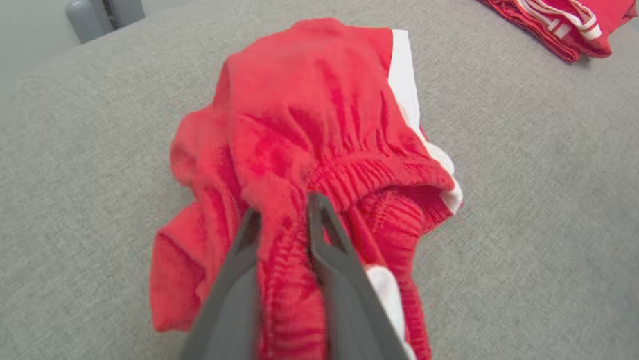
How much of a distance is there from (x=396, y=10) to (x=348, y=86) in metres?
0.226

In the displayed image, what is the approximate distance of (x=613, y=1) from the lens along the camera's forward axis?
0.358 metres

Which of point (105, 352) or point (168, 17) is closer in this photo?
point (105, 352)

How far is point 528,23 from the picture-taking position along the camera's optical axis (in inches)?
12.73

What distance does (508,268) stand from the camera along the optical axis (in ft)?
0.668

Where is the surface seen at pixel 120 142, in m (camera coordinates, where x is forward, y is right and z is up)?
(0.205, -0.126, 0.024)

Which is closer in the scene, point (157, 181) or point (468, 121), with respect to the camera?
point (157, 181)

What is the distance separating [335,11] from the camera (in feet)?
1.001

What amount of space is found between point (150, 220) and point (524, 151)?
0.255 metres

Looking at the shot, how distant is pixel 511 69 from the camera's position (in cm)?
29.6

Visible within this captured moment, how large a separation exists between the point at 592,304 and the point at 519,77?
18.4 centimetres

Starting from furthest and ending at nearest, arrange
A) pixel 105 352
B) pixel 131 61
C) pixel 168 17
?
1. pixel 168 17
2. pixel 131 61
3. pixel 105 352

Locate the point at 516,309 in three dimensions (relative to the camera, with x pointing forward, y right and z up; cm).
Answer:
(19.3, 11.0, -7.2)

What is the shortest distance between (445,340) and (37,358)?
0.644ft

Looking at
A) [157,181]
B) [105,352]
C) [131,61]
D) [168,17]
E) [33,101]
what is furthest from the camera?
[168,17]

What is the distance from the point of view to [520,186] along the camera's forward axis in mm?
234

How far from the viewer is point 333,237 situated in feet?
0.280

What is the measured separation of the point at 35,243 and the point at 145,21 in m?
0.212

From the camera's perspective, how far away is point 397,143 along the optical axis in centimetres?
14.1

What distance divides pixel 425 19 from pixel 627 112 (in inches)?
7.65

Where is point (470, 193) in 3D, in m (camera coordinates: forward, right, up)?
(0.222, 0.096, -0.009)

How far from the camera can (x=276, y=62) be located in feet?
0.430

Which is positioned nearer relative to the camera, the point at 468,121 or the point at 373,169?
the point at 373,169
